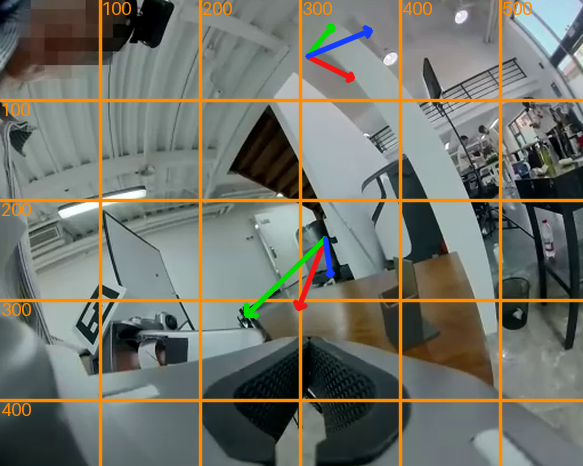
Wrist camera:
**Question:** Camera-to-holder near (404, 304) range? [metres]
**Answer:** About 0.24 m

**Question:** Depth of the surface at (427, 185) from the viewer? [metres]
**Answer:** About 0.77 m

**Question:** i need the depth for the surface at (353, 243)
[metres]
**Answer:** About 1.45 m

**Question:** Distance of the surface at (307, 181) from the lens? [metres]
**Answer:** About 3.02 m

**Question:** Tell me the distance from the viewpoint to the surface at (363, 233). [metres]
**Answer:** About 1.59 m

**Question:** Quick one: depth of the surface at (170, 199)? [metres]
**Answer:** About 2.92 m

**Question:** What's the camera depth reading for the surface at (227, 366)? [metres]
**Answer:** About 0.07 m

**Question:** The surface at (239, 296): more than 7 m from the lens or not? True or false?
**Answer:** False

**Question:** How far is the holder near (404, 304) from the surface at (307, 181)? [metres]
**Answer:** About 2.96 m

